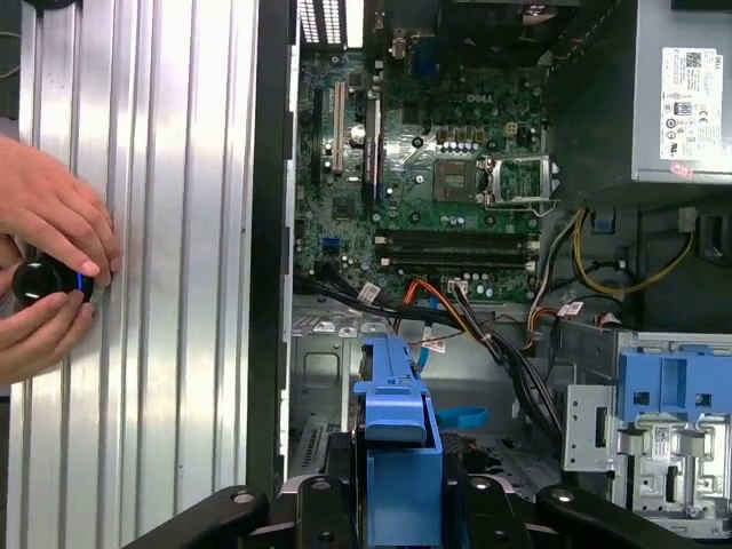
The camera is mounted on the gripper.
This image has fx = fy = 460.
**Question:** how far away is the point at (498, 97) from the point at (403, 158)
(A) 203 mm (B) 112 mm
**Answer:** B

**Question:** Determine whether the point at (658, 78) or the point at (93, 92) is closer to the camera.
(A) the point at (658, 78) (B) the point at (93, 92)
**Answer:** A

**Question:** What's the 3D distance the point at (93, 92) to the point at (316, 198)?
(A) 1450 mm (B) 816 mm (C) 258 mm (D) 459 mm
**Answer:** C

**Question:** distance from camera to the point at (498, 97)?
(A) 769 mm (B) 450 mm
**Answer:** B

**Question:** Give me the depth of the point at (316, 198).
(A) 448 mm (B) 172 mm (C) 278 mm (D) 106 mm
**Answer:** A

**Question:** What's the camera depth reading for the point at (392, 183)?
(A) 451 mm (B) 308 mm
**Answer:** A

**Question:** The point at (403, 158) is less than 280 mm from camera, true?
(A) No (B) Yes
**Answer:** A

